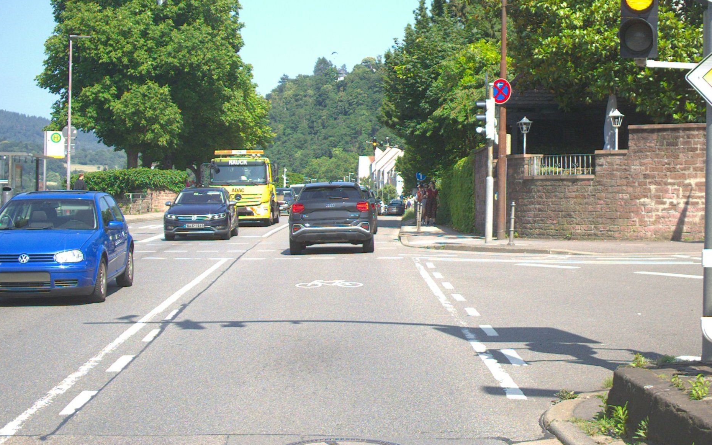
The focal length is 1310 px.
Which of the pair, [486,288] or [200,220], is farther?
[200,220]

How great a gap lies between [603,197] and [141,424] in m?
22.0

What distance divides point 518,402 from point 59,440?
3.24 metres

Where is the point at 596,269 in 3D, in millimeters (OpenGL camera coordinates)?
(3875, -745, -21143)

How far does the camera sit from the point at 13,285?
16.6m

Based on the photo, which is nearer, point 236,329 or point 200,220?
point 236,329

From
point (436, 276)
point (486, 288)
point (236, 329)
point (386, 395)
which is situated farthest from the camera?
point (436, 276)

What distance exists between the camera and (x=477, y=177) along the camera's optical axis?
4117 cm

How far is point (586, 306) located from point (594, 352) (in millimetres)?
3991

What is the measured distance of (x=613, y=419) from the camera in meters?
8.12

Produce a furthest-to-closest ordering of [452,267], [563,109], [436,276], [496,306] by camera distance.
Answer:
[563,109], [452,267], [436,276], [496,306]

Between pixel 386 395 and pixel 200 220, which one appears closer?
pixel 386 395

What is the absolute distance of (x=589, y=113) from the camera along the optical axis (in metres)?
35.9

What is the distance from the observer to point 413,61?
47.0m

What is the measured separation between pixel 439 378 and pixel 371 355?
1283 mm

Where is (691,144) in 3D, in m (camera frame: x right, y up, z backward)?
(7.16, 1.64, -27.98)

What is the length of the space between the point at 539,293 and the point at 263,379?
7823mm

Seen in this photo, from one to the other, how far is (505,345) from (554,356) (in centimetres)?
72

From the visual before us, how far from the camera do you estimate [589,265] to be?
21819 millimetres

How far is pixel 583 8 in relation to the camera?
30.3 m

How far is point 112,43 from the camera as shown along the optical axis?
78.3 metres

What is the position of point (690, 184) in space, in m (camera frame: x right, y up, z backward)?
(7.14, 0.81, -28.04)

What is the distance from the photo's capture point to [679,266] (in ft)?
70.0
